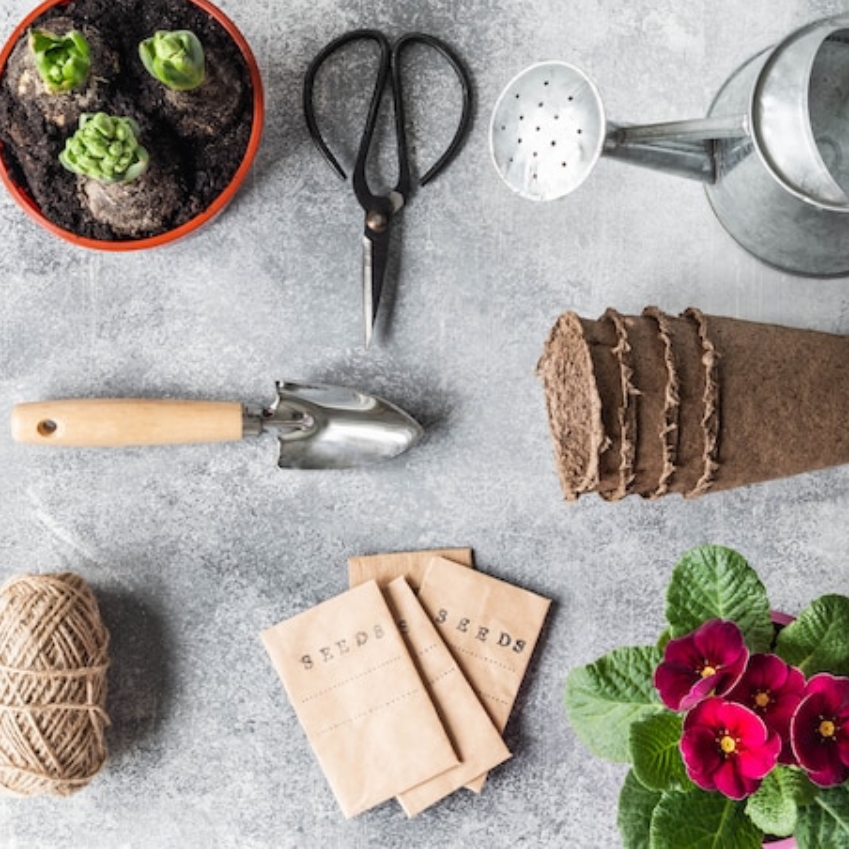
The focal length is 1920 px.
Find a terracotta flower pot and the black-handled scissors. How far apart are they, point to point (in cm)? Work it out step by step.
Terracotta flower pot: pixel (203, 194), depth ~ 96.9 cm
Black-handled scissors: pixel (404, 181), depth ~ 100.2 cm
Difference in the image plane ~ 10.2 cm
Depth difference = 100.2 - 96.9 = 3.3 cm
Total distance = sqrt(difference in the image plane**2 + depth difference**2) = sqrt(10.2**2 + 3.3**2) = 10.7 cm
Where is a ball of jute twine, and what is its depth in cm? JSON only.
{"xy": [42, 686], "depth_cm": 95.4}
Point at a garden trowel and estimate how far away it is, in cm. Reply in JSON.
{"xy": [290, 419], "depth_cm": 98.8}
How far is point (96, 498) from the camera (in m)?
1.02
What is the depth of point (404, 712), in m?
0.99
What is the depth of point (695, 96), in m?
1.01
